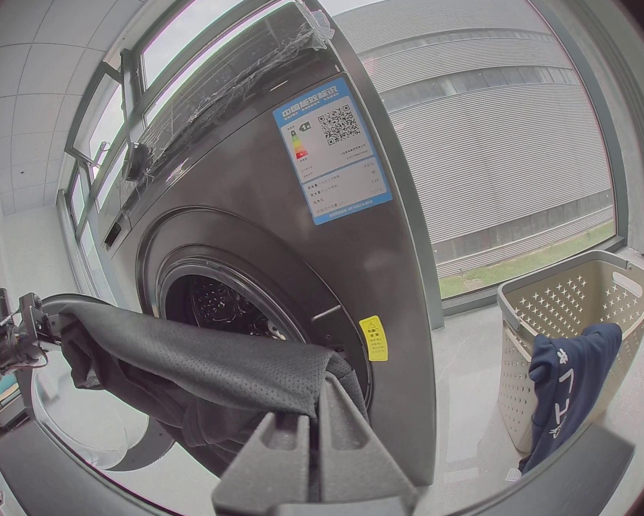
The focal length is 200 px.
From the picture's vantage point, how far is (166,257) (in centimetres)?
26.1

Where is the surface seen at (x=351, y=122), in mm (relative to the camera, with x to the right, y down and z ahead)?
(24, -106, 141)

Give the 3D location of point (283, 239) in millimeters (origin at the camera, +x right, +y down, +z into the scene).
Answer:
(-36, -18, 186)

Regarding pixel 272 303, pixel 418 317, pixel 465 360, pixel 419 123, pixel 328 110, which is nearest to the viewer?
pixel 328 110

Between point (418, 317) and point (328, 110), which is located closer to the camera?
point (328, 110)

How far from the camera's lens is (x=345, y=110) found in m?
0.139

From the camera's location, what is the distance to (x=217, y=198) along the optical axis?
19.4 centimetres

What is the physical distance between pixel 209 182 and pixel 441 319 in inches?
38.22

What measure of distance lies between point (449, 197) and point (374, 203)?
869 millimetres

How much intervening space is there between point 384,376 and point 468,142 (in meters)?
1.013

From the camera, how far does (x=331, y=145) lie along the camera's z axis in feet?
0.492

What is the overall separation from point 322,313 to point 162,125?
31.1cm

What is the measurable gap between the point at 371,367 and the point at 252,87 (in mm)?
303

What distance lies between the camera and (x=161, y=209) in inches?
8.78

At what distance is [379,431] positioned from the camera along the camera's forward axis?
8.97 inches

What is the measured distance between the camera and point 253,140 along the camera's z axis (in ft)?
0.538

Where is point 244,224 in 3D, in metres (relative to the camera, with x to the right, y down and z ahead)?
(-0.079, -0.035, 0.197)

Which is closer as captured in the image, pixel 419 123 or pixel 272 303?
pixel 272 303

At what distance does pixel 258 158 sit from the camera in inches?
6.62

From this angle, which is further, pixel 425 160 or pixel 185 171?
pixel 425 160

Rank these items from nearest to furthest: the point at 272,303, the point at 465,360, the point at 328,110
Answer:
the point at 328,110 → the point at 272,303 → the point at 465,360

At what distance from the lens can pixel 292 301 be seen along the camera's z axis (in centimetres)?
21.3

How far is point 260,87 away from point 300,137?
66mm
